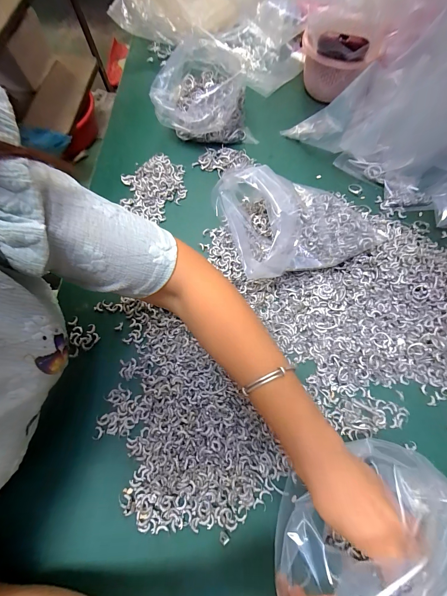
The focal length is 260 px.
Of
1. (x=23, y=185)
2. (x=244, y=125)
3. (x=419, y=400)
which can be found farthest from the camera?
(x=244, y=125)

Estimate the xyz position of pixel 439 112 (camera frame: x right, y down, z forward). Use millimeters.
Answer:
(322, -278, 399)

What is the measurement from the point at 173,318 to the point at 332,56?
0.514 m

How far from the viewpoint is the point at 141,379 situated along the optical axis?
1.146 ft

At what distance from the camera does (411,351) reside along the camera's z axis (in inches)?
13.92

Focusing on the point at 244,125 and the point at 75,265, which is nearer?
the point at 75,265

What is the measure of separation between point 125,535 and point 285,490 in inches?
7.26

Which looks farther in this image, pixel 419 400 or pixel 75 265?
pixel 419 400

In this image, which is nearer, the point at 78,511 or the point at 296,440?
the point at 296,440

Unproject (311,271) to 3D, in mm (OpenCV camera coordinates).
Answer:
(131, -40, 397)

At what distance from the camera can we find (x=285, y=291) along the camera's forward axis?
0.393m

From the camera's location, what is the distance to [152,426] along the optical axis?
0.327 meters

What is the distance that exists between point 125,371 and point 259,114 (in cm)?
53.2

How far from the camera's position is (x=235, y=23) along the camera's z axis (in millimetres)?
578

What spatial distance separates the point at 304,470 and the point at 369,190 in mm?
455

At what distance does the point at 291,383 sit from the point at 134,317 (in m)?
0.239

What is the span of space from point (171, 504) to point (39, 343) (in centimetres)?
23.2

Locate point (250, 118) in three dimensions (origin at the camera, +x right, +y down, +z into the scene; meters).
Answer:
(0.052, -0.350, 0.515)

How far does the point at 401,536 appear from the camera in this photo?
0.696ft

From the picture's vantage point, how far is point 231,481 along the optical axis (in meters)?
0.308

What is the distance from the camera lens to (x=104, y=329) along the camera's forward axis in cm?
37.6

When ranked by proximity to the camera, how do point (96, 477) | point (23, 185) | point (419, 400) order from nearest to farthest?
point (23, 185)
point (96, 477)
point (419, 400)

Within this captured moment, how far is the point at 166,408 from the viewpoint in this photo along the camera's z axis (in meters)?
0.332
